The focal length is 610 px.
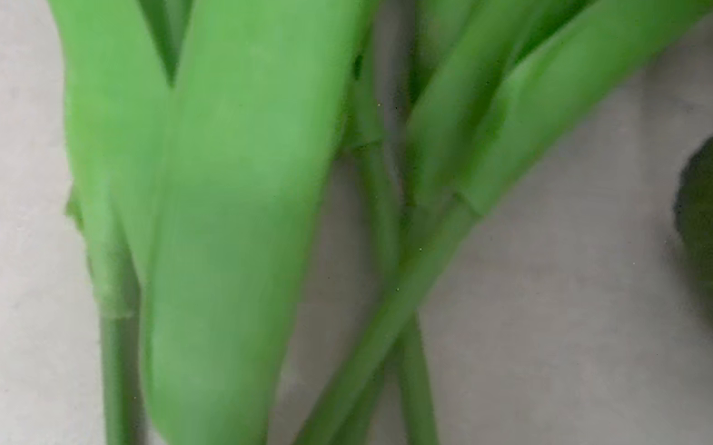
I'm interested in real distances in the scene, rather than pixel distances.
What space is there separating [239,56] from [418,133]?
0.114 feet

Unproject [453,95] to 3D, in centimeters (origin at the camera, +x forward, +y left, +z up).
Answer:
(9.5, -1.3, 1.7)

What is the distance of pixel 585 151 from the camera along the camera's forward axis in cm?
11.1

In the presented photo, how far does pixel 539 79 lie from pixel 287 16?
39mm

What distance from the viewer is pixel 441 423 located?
106 millimetres

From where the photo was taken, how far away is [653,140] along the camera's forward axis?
11.1 centimetres

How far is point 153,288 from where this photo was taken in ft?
0.251

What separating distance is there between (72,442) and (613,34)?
105mm

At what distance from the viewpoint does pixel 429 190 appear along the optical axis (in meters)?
0.099

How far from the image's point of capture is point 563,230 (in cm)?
11.0

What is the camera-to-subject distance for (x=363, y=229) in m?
0.108

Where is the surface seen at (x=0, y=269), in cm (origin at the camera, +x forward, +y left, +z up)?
(10.5, 6.7, -0.8)

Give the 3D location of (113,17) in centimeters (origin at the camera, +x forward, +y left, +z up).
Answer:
(7.7, 3.2, 2.6)

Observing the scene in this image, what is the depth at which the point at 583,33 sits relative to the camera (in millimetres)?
92

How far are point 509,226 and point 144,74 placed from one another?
0.064 metres

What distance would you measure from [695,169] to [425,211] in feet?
0.119

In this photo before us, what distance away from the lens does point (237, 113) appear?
0.072m

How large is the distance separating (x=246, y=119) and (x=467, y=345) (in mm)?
56
